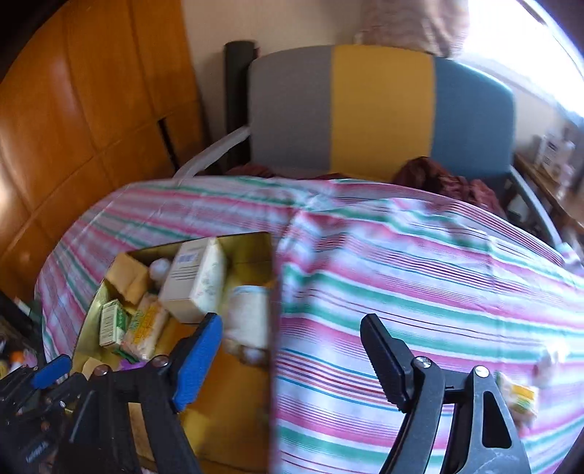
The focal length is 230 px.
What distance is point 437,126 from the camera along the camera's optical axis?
56.5cm

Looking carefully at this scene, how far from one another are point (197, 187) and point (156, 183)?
0.668 feet

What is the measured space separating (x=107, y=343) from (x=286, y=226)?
313 millimetres

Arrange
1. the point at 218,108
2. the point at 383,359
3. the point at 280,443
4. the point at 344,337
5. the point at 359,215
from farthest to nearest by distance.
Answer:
the point at 218,108 → the point at 359,215 → the point at 344,337 → the point at 280,443 → the point at 383,359

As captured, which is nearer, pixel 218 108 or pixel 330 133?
pixel 330 133

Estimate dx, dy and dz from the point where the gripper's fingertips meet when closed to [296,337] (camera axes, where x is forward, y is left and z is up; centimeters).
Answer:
(9.5, -0.5, -5.0)

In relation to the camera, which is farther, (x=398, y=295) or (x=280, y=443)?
(x=398, y=295)

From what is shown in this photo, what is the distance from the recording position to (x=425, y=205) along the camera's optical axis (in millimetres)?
355

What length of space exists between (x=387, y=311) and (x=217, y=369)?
0.659 ft

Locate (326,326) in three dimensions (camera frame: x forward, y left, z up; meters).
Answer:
(0.228, -0.038, -0.076)

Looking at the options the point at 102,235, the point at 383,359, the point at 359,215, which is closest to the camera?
the point at 383,359

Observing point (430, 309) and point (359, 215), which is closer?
point (430, 309)

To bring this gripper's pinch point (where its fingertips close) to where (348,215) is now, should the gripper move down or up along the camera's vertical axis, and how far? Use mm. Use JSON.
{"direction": "up", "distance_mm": 98}

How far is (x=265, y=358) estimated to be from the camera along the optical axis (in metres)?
0.175

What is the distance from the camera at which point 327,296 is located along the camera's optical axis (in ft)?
0.828

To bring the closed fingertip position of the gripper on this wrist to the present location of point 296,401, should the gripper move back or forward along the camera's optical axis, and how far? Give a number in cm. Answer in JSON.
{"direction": "forward", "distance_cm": 4.8}

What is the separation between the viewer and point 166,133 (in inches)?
36.77

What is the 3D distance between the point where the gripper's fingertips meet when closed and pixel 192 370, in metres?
0.068

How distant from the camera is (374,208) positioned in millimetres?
340

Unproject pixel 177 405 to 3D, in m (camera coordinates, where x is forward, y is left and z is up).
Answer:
(0.056, 0.038, -0.051)

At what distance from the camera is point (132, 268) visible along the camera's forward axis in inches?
10.45

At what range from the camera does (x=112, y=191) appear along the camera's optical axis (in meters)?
0.756

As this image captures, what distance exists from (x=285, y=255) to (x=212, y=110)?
130.6cm

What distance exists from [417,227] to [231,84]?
3.404 ft

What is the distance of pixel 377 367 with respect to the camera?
0.277 ft

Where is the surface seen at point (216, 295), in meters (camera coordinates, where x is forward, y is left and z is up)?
(0.255, 0.088, -0.048)

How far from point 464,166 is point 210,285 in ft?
2.904
